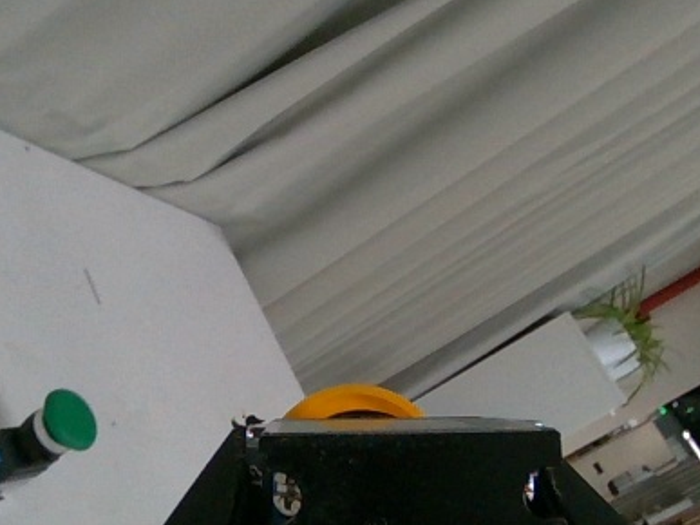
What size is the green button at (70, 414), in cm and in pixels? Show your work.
Real size ≈ 3.3 cm
Endpoints: (70, 391), (70, 448)
Size in pixels = 448 − 391 = 57 px
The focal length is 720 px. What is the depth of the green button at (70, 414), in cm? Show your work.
Depth = focal length × real size / size in pixels = 720 × 3.3 / 57 = 41.7 cm
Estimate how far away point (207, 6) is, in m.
0.614
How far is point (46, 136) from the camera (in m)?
0.694
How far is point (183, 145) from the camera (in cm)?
79.2
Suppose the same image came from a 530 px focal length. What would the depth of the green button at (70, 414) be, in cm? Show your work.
Depth = focal length × real size / size in pixels = 530 × 3.3 / 57 = 30.7 cm
